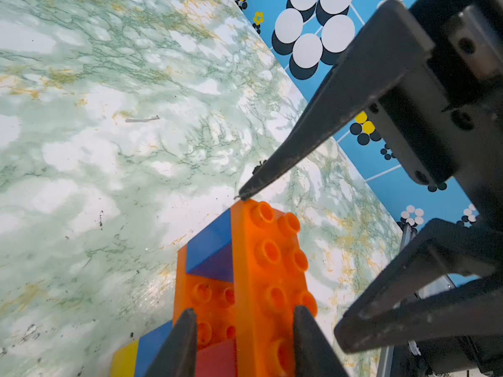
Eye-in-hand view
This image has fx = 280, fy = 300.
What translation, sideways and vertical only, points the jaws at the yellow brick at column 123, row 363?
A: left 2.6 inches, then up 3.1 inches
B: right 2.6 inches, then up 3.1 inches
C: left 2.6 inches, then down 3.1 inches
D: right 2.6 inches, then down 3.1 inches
C
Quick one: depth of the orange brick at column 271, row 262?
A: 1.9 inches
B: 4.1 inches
B
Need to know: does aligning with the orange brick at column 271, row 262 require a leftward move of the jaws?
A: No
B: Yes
A
